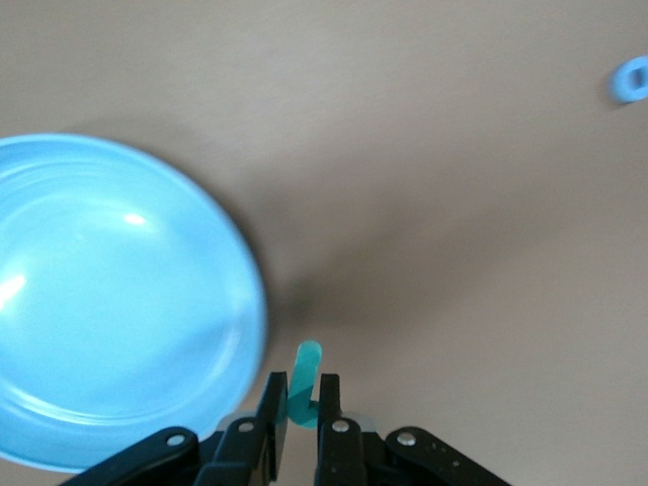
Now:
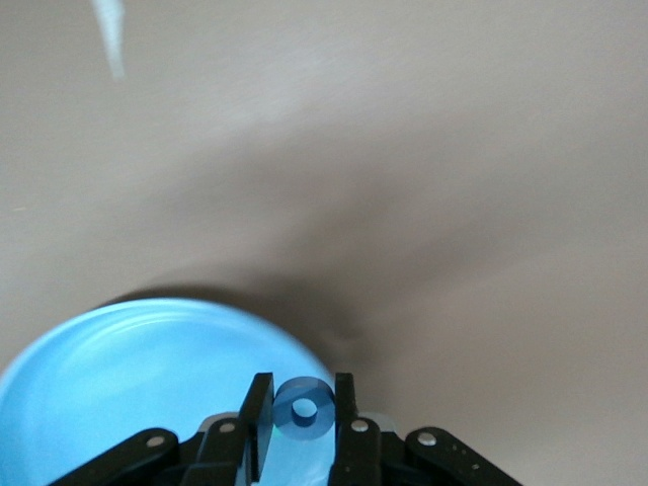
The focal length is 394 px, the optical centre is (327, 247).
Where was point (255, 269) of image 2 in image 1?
[162, 121]
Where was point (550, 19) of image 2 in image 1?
out of view
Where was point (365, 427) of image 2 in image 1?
on the gripper
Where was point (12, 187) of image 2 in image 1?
out of view
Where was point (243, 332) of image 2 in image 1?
[150, 185]
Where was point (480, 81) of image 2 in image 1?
out of view
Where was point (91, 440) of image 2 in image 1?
[1, 316]
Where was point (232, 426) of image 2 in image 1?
on the gripper
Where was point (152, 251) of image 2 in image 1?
[51, 102]
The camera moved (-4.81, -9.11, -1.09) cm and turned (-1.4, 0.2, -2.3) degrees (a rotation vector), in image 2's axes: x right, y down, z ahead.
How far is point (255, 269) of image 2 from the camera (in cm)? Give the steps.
Same point in image 1: (162, 121)
Lens distortion: small
With the camera's turn undone = (162, 121) rotated by (1.4, -0.2, 2.3) degrees = (164, 103)
Parallax in y = 103 - 269 = -166 px
Pixels from centre = 103 - 247 = -144 px
Depth = (focal length · move down - pixels from centre · move ahead) / parallax = (394 · (-9.11) - (-144) · (-1.09)) / (-166) = (-3589.34 - 156.96) / (-166) = -3746.3 / (-166) = 22.6 cm
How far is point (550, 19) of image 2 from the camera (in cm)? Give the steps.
Same point in image 1: out of view, so can't triangulate
Depth by eye ≈ 20.3 cm
